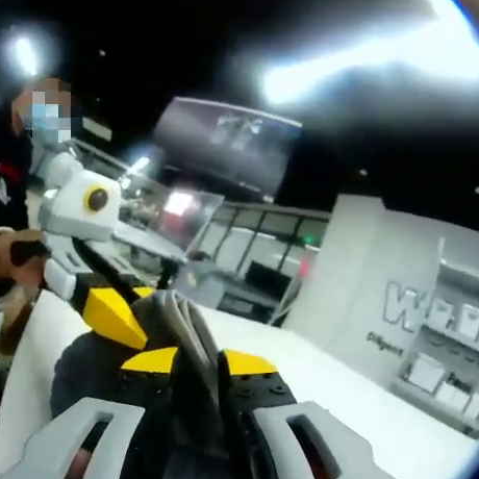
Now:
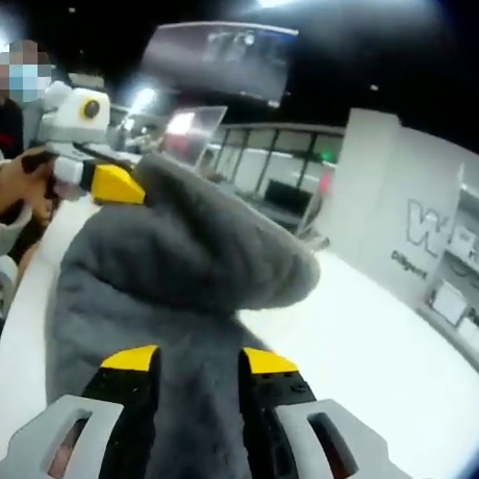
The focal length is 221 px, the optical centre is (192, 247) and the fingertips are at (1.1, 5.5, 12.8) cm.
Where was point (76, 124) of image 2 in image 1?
[78, 215]
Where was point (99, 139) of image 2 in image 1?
[102, 236]
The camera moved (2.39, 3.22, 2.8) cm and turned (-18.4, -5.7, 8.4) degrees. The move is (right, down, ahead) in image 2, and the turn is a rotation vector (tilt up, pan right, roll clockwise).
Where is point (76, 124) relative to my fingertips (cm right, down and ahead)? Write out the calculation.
Same point in image 1: (78, 215)
Lens distortion: too large to triangulate
Estimated depth ≈ 19.2 cm
Right of the camera ≈ -12.9 cm
Down from the camera ≈ -13.7 cm
Offset = (right, down, depth) − fingertips = (-12.9, -13.7, 19.2) − (1.1, 5.5, 12.8) = (-14.0, -19.2, 6.4) cm
Would the fingertips close on that exact spot? no
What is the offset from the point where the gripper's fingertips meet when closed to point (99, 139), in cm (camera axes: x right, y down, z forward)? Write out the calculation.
Same point in image 1: (102, 236)
Lens distortion: too large to triangulate
Estimated depth ≈ 22.7 cm
Right of the camera ≈ -11.3 cm
Down from the camera ≈ -13.2 cm
Offset = (right, down, depth) − fingertips = (-11.3, -13.2, 22.7) − (1.1, 5.5, 12.8) = (-12.4, -18.7, 9.9) cm
Would the fingertips close on that exact spot? no
